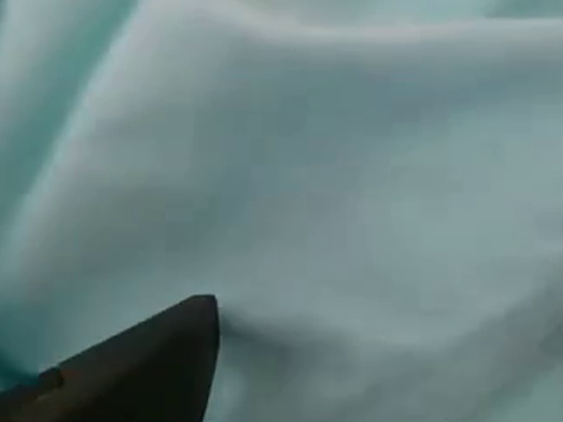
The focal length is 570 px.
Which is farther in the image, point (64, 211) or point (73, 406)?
point (64, 211)

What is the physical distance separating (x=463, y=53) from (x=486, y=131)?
0.067 feet

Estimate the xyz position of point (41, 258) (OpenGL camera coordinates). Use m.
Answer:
(-0.056, -0.011, -0.144)

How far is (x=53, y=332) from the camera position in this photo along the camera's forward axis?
14.5cm

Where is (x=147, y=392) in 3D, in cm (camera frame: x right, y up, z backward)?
(-1.7, -2.4, -7.8)

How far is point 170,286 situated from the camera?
145 millimetres

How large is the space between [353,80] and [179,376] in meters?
0.087

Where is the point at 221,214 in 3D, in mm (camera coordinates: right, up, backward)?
(-14, -1, -145)

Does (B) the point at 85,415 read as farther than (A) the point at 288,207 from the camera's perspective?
No

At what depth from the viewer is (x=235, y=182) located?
0.478 ft

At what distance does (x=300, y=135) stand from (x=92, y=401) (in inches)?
3.61

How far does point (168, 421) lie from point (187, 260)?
0.214 feet

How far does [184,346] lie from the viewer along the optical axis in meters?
0.089

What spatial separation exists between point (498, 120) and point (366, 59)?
0.120ft

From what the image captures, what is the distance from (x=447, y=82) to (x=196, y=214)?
7.1 centimetres

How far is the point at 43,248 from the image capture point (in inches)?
5.67

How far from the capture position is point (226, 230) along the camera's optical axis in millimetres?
145

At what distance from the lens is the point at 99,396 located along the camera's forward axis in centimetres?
6.9

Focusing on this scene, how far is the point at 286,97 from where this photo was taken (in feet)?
0.476

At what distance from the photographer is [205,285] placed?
142 mm
